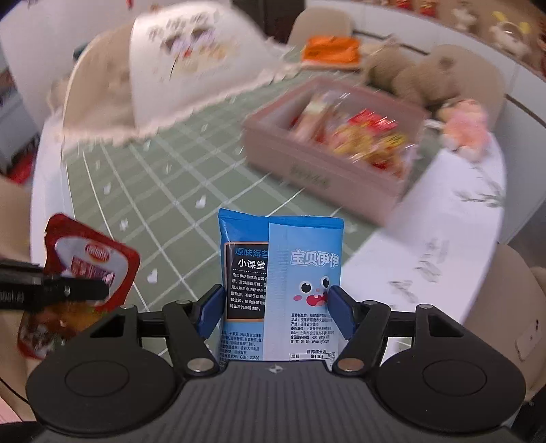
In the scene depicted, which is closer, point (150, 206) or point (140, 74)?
point (150, 206)

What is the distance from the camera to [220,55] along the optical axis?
46.5cm

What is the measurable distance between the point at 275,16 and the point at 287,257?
6.520 ft

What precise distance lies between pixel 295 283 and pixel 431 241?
218 mm

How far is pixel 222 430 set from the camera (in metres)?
0.04

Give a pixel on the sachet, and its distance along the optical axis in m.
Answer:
(89, 266), 0.156 m

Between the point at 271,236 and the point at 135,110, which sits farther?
the point at 135,110

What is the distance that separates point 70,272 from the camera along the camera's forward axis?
0.469 ft

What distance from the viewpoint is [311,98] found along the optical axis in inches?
14.68

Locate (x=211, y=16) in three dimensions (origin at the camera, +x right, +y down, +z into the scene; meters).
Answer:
(-0.153, -0.503, 0.430)

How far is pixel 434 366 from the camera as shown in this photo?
0.05 meters

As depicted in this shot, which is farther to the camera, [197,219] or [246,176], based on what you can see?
[246,176]

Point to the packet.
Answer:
[283,273]

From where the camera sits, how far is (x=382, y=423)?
0.04m

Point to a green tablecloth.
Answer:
(164, 191)

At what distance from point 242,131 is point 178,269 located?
7.28 inches

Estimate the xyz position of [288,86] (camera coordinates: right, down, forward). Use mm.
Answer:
(27, -319, 504)

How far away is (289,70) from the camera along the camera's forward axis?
1.784 feet

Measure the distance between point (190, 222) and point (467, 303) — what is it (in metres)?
0.33

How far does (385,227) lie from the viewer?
0.906ft
